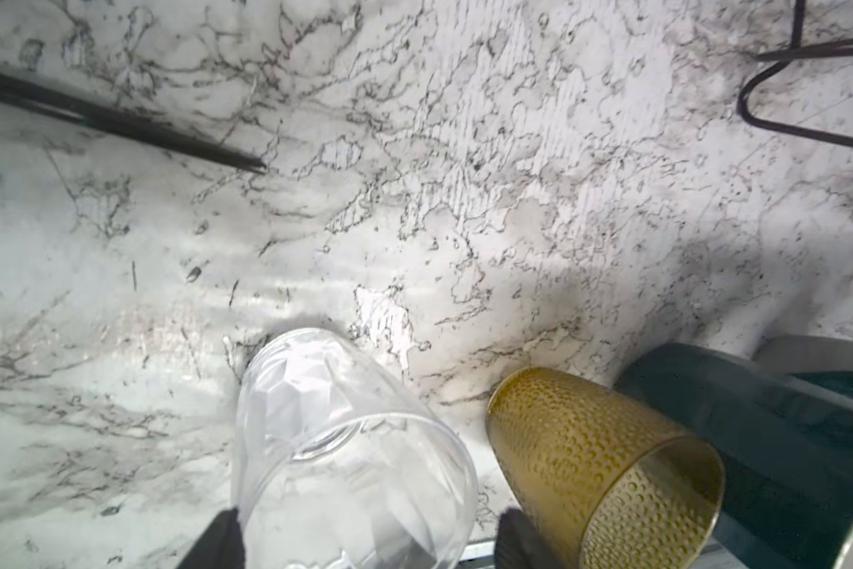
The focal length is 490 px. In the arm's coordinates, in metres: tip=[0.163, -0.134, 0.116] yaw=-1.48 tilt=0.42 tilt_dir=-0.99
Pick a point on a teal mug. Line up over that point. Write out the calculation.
Teal mug: at (844, 482)
Going straight down, the gripper lands at: (258, 324)
Offset right in the picture ≈ 0.192 m
Offset up in the picture ≈ -0.046 m
Picture right, in the arm's axes = (cos(yaw), sin(yaw)) = (cos(-1.48), sin(-1.48)) = (0.091, -0.996)
Picture up, in the arm's axes = (-sin(yaw), cos(yaw)) = (0.996, 0.091)
Move = offset right × picture right + offset up × picture up = 0.192 × (0.091, -0.996) + (-0.046) × (0.996, 0.091) = (-0.028, -0.195) m
Target = tip + move = (0.163, -0.134) + (-0.028, -0.195) = (0.135, -0.329) m
Distance to move = √((-0.028)² + (-0.195)²) = 0.197 m
Lined up before moving (within 0.02 m)? 0.197 ≥ 0.02, so no
